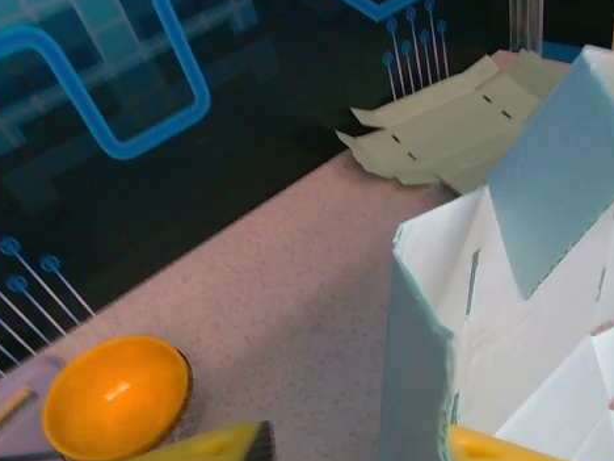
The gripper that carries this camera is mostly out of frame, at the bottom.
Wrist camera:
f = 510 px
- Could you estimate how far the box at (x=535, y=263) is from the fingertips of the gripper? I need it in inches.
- 2.8 inches.
